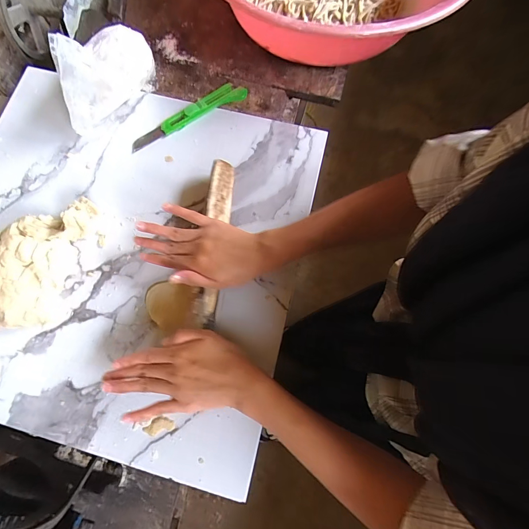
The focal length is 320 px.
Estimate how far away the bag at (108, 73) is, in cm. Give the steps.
Edges: (55, 33), (84, 136)
Real size ≈ 14.8 cm
Apparent size = sqrt((84 - 55)^2 + (136 - 33)^2) = 107 px
Distance = focal length * real size / apparent size = 320 * 14.8 / 107 = 44.3 cm
